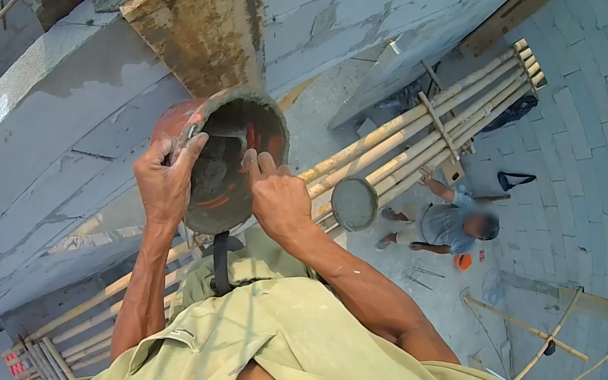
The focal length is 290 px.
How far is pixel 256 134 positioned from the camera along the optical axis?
21.25 inches

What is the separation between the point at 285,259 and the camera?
506mm

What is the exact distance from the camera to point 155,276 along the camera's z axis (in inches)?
13.19

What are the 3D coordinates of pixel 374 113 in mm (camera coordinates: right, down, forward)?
(802, -843, 3108)

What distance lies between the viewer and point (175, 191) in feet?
1.084

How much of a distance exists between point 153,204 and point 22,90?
0.784ft

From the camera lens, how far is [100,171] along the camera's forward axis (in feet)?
1.922

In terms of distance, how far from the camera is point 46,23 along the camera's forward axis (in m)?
0.207

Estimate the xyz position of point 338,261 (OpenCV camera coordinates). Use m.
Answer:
(0.051, 0.099, 0.399)

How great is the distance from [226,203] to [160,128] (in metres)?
0.189

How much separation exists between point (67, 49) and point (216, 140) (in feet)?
1.148

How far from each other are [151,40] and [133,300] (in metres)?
0.348

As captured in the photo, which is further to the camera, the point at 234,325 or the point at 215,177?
the point at 215,177

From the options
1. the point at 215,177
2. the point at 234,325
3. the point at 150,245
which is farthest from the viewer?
the point at 215,177

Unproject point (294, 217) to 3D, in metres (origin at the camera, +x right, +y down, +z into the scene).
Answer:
(-0.013, 0.038, 0.405)

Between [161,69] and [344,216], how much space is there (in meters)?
1.062

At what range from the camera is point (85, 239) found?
1212 millimetres

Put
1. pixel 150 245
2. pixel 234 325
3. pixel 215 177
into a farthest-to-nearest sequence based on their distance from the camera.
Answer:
pixel 215 177
pixel 150 245
pixel 234 325

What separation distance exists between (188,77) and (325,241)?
348mm

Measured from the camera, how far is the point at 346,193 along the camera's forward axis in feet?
4.348

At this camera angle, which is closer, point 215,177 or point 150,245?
point 150,245

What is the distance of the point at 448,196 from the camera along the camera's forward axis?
173.3 centimetres
